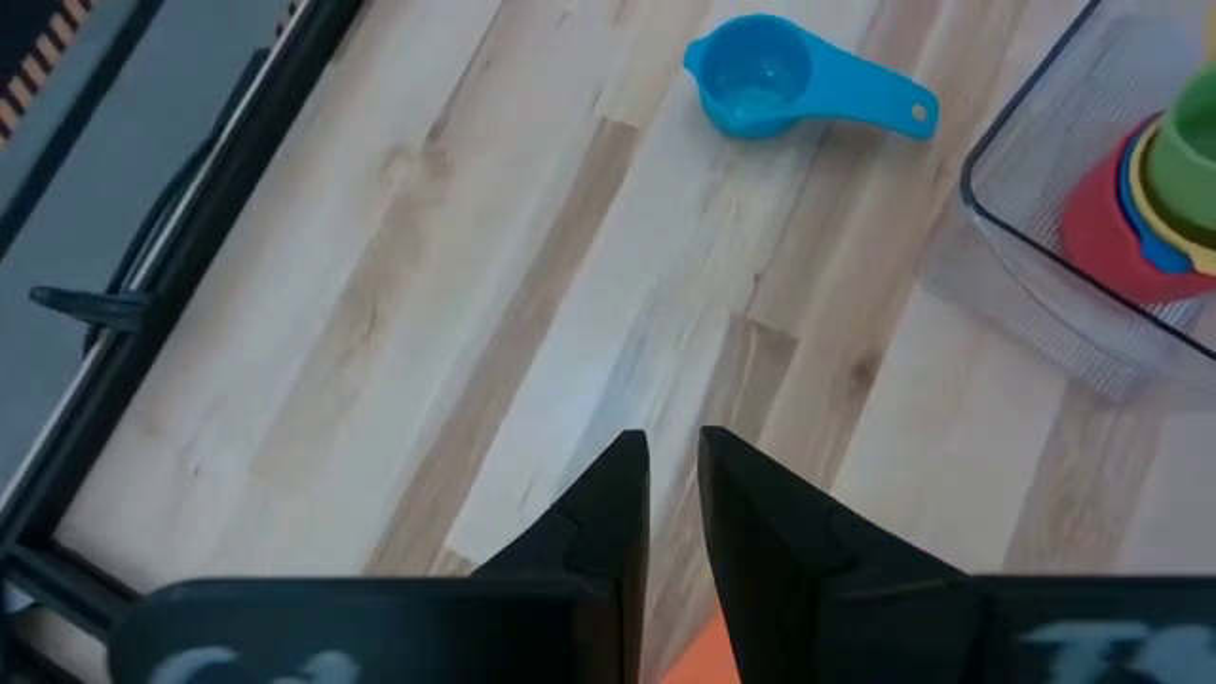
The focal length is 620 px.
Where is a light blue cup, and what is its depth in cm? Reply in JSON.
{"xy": [768, 84], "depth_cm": 35.4}
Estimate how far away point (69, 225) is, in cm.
146.7
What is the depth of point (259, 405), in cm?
37.1
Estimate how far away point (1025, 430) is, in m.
0.313
